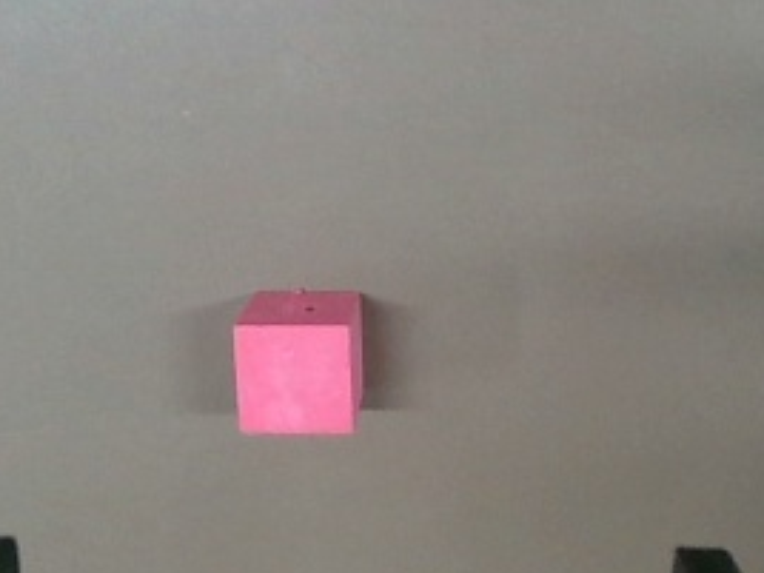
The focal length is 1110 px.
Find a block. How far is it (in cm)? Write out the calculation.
Pixel: (297, 334)
Edges: (297, 292), (297, 431)
Apparent size = 431 - 292 = 139 px
Real size: about 7.5 cm
Depth = focal length * real size / apparent size = 1110 * 7.5 / 139 = 59.9 cm
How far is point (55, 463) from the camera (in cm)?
64.4
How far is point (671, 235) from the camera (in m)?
0.604
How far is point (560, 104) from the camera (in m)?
0.592
